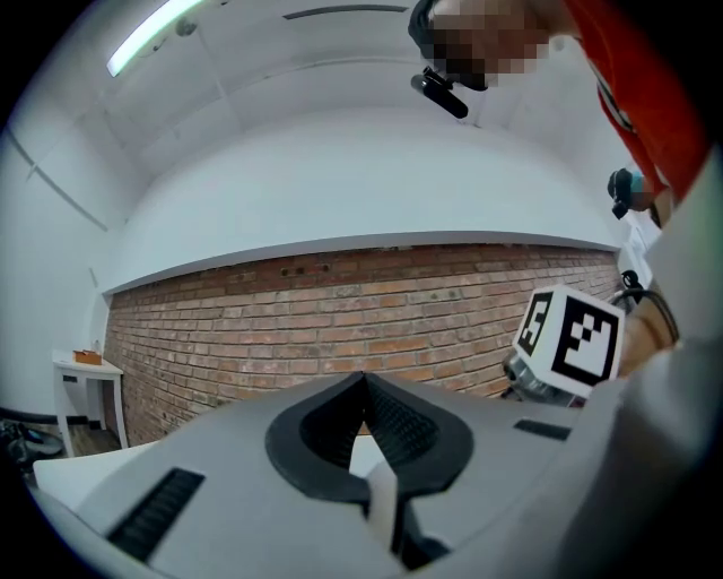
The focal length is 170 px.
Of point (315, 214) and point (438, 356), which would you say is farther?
point (315, 214)

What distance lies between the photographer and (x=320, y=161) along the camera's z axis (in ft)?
2.81

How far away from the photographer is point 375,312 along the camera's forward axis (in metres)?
0.68

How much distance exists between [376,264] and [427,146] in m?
0.96

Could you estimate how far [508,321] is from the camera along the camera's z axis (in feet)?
2.11

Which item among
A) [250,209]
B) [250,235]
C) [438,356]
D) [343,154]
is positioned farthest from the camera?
[343,154]

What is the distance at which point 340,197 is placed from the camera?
2.394 feet

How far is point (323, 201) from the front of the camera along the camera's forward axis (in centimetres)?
72.2

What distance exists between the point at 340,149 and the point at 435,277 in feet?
3.16

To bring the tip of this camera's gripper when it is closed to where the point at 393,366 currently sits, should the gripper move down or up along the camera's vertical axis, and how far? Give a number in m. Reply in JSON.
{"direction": "down", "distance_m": 0.241}

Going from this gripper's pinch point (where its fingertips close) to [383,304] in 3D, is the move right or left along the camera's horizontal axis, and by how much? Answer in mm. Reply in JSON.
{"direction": "right", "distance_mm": 82}

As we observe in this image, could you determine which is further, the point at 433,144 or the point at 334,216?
the point at 433,144

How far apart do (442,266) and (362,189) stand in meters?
0.53

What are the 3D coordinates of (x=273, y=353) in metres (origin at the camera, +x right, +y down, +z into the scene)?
(-0.360, 0.266, 0.632)

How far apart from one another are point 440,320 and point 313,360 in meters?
0.53

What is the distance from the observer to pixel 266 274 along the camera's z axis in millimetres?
758

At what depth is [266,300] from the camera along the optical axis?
713mm

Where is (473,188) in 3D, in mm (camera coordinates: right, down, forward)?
(622, -558, 764)

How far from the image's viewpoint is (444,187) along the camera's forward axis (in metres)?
0.76

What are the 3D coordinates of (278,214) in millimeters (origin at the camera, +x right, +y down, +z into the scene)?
(-384, -346, 708)

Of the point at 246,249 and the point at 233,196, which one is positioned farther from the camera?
the point at 233,196

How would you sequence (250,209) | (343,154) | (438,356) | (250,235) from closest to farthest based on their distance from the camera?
1. (438,356)
2. (250,235)
3. (250,209)
4. (343,154)

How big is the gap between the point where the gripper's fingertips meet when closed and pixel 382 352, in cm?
55.0

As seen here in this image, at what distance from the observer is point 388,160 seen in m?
0.84

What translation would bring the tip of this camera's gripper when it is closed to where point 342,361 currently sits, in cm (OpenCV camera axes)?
(-7.8, 22.1, 50.4)

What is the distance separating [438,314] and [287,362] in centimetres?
64.4

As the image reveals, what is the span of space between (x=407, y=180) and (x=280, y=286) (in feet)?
2.67
